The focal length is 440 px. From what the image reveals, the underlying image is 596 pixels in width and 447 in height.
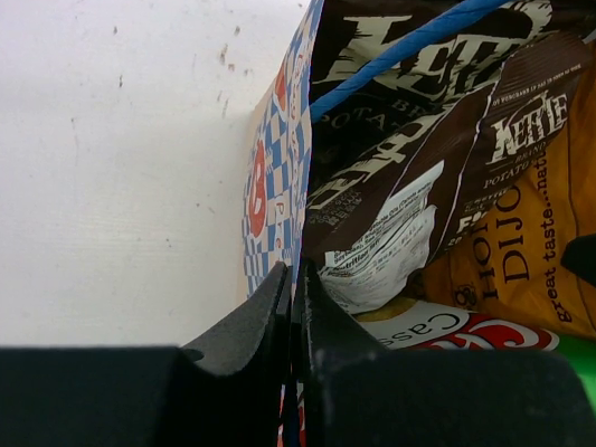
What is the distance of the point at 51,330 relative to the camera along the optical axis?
33.8 centimetres

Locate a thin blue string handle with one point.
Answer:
(455, 24)

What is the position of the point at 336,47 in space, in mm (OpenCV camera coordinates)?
(15, -70, 171)

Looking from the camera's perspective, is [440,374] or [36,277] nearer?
[440,374]

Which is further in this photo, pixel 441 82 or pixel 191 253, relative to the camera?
pixel 191 253

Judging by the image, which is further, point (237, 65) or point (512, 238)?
point (237, 65)

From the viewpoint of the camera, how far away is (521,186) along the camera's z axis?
0.764ft

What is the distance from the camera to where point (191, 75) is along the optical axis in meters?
0.389

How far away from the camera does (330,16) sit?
6.20 inches

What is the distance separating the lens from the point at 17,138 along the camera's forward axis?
352 mm

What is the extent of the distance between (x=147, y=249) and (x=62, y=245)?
6.3 cm

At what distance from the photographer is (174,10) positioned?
394mm

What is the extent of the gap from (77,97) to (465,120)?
0.322 meters

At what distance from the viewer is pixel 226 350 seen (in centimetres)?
7.9

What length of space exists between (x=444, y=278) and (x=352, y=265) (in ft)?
0.437

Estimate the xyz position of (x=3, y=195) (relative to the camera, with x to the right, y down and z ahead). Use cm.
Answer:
(-22.8, -2.2, 34.4)

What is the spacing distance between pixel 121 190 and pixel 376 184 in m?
0.266

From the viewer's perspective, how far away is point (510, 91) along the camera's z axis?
7.02 inches
